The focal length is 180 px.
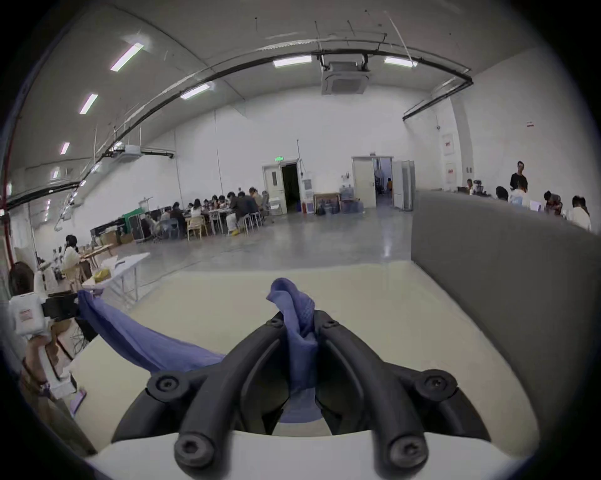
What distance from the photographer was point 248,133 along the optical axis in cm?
636.4

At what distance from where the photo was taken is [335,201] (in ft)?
21.170

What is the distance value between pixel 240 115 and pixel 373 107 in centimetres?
557.2

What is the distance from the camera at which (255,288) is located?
105.4 centimetres

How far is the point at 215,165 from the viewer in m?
6.840

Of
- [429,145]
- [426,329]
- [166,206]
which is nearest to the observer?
[426,329]

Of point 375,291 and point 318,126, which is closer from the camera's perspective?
point 375,291

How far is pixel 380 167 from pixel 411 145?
1.764 m

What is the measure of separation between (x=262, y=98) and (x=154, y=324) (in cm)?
826.2

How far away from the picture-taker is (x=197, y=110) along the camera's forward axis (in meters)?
5.570

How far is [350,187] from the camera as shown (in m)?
6.417

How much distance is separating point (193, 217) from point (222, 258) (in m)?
2.605

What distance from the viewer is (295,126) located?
243.25 inches

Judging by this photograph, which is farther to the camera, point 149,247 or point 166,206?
point 166,206

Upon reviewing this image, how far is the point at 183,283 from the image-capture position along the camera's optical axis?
1.160 m

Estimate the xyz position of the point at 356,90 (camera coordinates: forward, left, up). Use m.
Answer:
(2.999, -1.274, 3.441)

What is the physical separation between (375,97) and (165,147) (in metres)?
10.168

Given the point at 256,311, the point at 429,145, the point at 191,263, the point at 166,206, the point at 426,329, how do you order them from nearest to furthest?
the point at 426,329
the point at 256,311
the point at 191,263
the point at 429,145
the point at 166,206

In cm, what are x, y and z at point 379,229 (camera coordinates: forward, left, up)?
(405.4, -191.9, 26.4)

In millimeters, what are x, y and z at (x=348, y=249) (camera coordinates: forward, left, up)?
(3077, -845, -156)

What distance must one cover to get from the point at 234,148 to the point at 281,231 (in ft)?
15.501

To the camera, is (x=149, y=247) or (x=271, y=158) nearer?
(x=149, y=247)

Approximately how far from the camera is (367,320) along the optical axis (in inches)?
26.73
